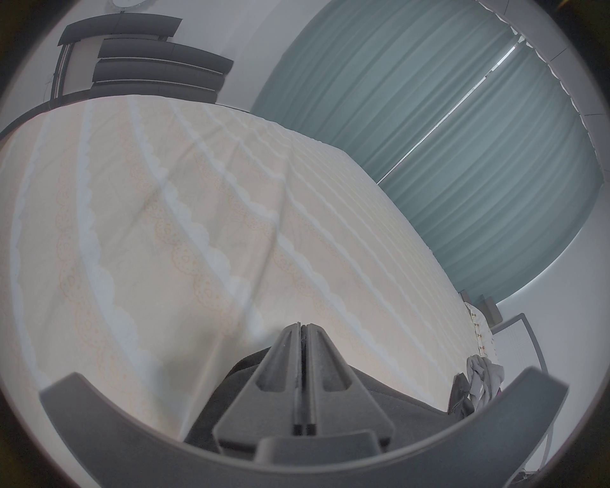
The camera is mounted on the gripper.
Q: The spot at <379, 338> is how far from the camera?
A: 172 millimetres
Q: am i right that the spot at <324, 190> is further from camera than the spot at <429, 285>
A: no
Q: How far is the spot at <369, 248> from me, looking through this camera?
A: 293 millimetres
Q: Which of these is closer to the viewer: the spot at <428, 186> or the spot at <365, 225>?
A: the spot at <365, 225>
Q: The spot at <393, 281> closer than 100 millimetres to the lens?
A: no
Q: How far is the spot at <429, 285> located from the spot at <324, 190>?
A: 437 millimetres
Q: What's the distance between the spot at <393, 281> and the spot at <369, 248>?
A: 77 millimetres
